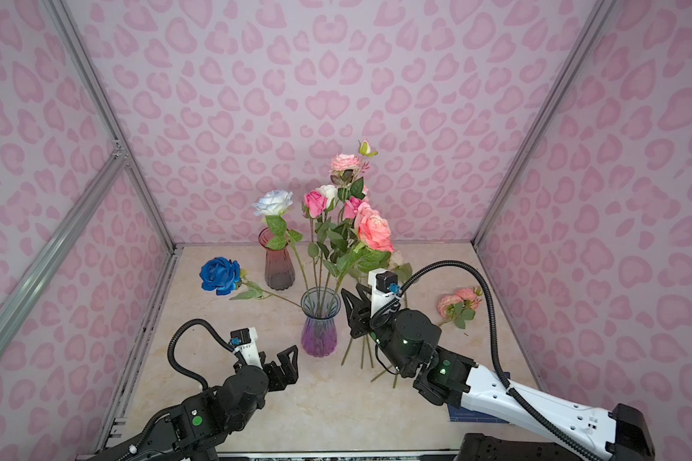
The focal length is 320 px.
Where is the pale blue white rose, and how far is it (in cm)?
(273, 204), 68.4 cm
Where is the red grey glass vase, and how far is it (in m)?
(280, 271), 1.033 m
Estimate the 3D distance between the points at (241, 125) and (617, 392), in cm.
114.5
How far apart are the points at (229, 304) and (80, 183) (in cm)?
52.1
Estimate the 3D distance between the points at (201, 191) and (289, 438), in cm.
81.0
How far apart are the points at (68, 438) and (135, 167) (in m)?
0.755
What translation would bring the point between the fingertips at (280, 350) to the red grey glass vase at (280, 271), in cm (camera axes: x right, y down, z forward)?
-2.4, -18.3, 28.7
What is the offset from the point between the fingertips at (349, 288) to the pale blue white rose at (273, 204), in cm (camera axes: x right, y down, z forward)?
-16.3, -18.0, -0.8
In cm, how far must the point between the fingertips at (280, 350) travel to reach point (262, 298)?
14.9
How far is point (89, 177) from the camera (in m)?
0.838
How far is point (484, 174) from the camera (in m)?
1.045
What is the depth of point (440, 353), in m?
0.557
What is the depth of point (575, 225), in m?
0.831
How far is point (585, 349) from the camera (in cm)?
80.2
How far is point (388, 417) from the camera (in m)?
0.834
